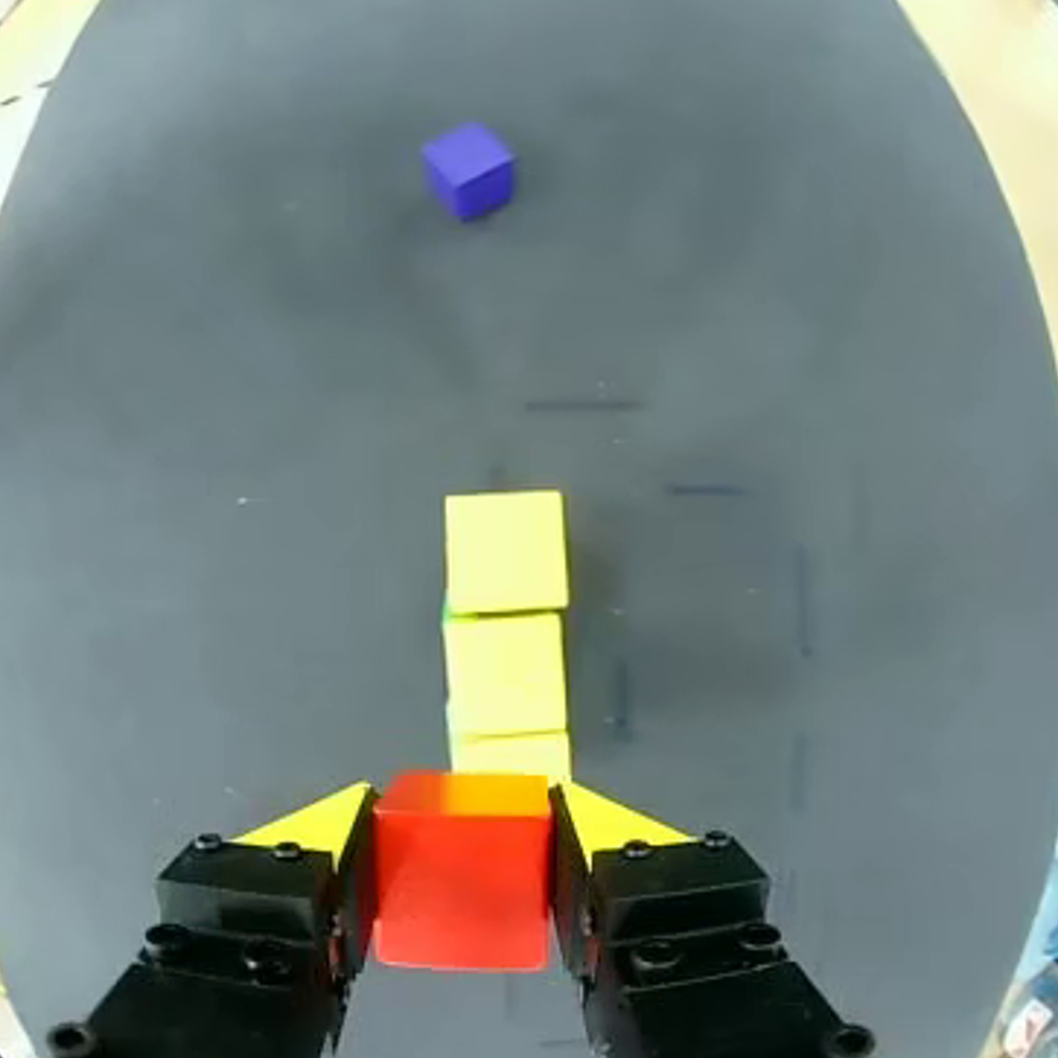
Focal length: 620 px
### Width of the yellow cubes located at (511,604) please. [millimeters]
Just about 30 mm.

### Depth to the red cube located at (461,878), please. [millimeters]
Looks like 92 mm.

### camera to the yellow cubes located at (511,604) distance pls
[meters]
Close to 0.156 m.

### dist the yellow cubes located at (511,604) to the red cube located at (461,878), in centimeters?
approx 7.7 cm

